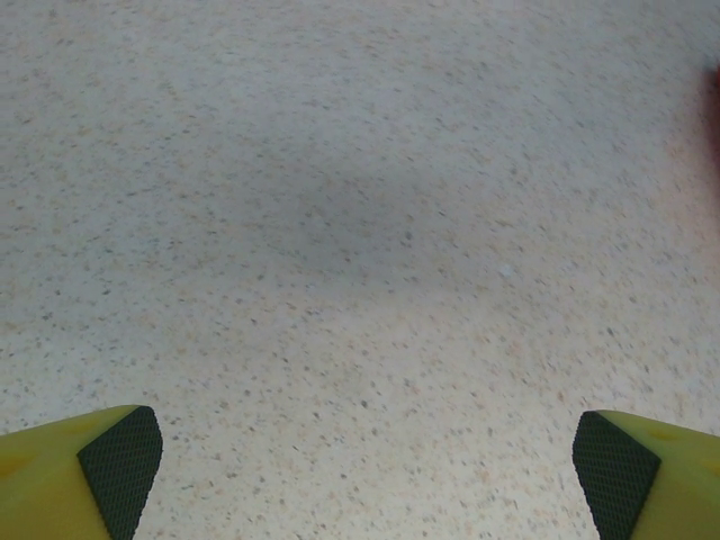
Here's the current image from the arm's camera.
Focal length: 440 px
Question: How far from the camera would you say the surface at <142, 483> is? Report lengths in millimetres. Just the number.
Answer: 87

Question: What distance separates the surface at <314, 255> from the camera? Report lengths in millimetres. Just the number.
Answer: 271

Question: Depth estimate for the surface at <240, 34>, please. Report lengths in millimetres. Just the number.
Answer: 311

